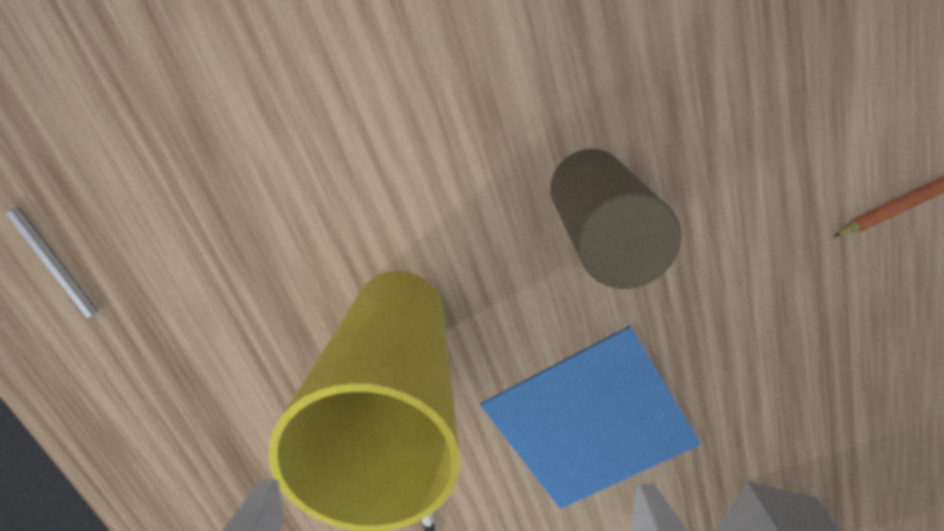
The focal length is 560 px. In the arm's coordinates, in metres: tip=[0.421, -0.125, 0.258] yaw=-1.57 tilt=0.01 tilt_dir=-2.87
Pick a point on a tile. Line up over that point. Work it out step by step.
Tile: at (592, 419)
Spot straight below the gripper: (462, 246)
Error right in the image ≈ 0.079 m
Error up in the image ≈ -0.108 m
Image right, in the arm's axes = (cos(yaw), sin(yaw)) = (cos(-1.57), sin(-1.57)) = (0.001, -1.000)
Image up, in the arm's axes = (-sin(yaw), cos(yaw)) = (1.000, 0.001)
Move = error right * image right + error up * image up = 0.079 * (0.001, -1.000) + (-0.108) * (1.000, 0.001) = (-0.108, -0.079) m
Goal = tip + move = (0.421, -0.125) + (-0.108, -0.079) = (0.313, -0.204) m
Distance to move = sqrt((-0.108)^2 + (-0.079)^2) = 0.134 m
Lined up before the move (within 0.02 m)? 0.134 >= 0.02, so no
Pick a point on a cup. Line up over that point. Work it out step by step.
Cup: at (373, 435)
Spot straight below the gripper: (462, 246)
Error right in the image ≈ -0.038 m
Error up in the image ≈ -0.064 m
Image right, in the arm's axes = (cos(yaw), sin(yaw)) = (cos(-1.57), sin(-1.57)) = (0.001, -1.000)
Image up, in the arm's axes = (-sin(yaw), cos(yaw)) = (1.000, 0.001)
Move = error right * image right + error up * image up = -0.038 * (0.001, -1.000) + (-0.064) * (1.000, 0.001) = (-0.064, 0.038) m
Goal = tip + move = (0.421, -0.125) + (-0.064, 0.038) = (0.357, -0.087) m
Distance to move = sqrt((-0.064)^2 + 0.038^2) = 0.074 m
Lined up before the move (within 0.02 m)? 0.074 >= 0.02, so no
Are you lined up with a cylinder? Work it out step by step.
Cylinder: at (614, 220)
Spot straight below the gripper: (462, 246)
Error right in the image ≈ 0.054 m
Error up in the image ≈ 0.042 m
Image right, in the arm's axes = (cos(yaw), sin(yaw)) = (cos(-1.57), sin(-1.57)) = (0.001, -1.000)
Image up, in the arm's axes = (-sin(yaw), cos(yaw)) = (1.000, 0.001)
Move = error right * image right + error up * image up = 0.054 * (0.001, -1.000) + 0.042 * (1.000, 0.001) = (0.042, -0.054) m
Goal = tip + move = (0.421, -0.125) + (0.042, -0.054) = (0.463, -0.179) m
Distance to move = sqrt(0.042^2 + (-0.054)^2) = 0.068 m
Lined up (within 0.02 m)? 0.068 >= 0.02, so no
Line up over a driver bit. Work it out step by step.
Driver bit: at (52, 261)
Spot straight below the gripper: (462, 246)
Error right in the image ≈ -0.209 m
Error up in the image ≈ -0.011 m
Image right, in the arm's axes = (cos(yaw), sin(yaw)) = (cos(-1.57), sin(-1.57)) = (0.001, -1.000)
Image up, in the arm's axes = (-sin(yaw), cos(yaw)) = (1.000, 0.001)
Move = error right * image right + error up * image up = -0.209 * (0.001, -1.000) + (-0.011) * (1.000, 0.001) = (-0.011, 0.209) m
Goal = tip + move = (0.421, -0.125) + (-0.011, 0.209) = (0.410, 0.084) m
Distance to move = sqrt((-0.011)^2 + 0.209^2) = 0.209 m
Lined up before the move (within 0.02 m)? 0.209 >= 0.02, so no
